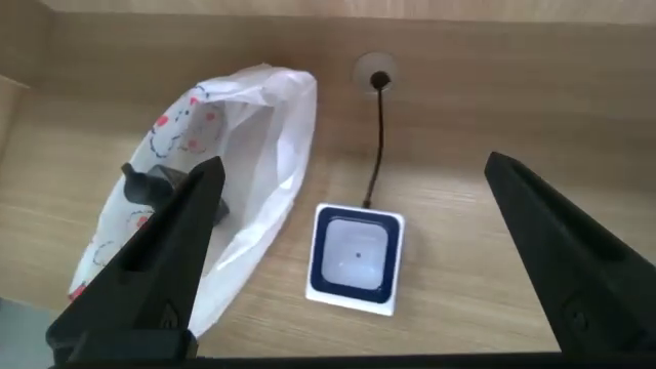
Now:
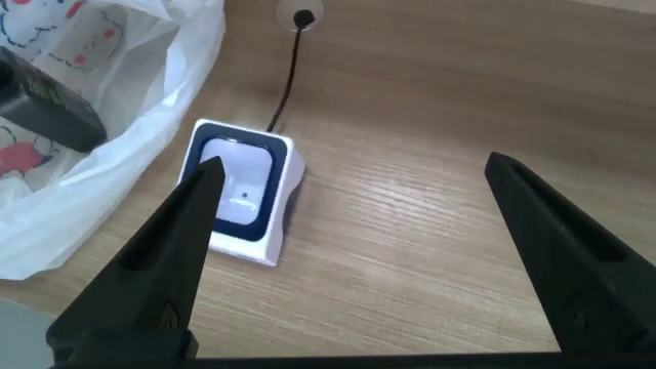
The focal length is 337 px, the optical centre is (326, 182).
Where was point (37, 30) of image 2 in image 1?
[172, 139]
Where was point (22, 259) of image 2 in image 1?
[198, 326]
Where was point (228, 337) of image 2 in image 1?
out of view
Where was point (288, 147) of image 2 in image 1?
[400, 223]
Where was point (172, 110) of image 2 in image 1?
[290, 192]
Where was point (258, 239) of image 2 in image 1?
[385, 301]
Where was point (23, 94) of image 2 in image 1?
hidden
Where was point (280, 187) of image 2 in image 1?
[398, 257]
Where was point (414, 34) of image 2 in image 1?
[486, 81]
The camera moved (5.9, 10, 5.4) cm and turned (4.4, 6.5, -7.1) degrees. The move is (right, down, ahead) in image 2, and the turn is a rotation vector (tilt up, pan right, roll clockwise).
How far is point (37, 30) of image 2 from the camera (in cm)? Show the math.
Match in image 1: (172, 139)
Lens distortion: small
Corrected for the turn = (172, 139) rotated by (-4.4, -6.5, 7.1) degrees = (130, 141)
Disparity in y = 141 - 30 = 111 px
Pixels from centre = 141 - 182 = -41 px
Depth = (focal length * move down - pixels from centre * move ahead) / disparity = (337 * 10 - (-41) * 5.4) / 111 = (3370 - (-221.4)) / 111 = 3591.4 / 111 = 32.4 cm
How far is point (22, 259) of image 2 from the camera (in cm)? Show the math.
Match in image 1: (198, 326)
Lens distortion: small
Corrected for the turn = (198, 326) rotated by (-4.4, -6.5, 7.1) degrees = (126, 346)
Disparity in x = 126 - 22 = 104 px
Pixels from centre = 126 - 326 = -200 px
Depth = (focal length * move right - pixels from centre * move ahead) / disparity = (337 * 5.9 - (-200) * 5.4) / 104 = (1988.3 - (-1080)) / 104 = 3068.3 / 104 = 29.5 cm
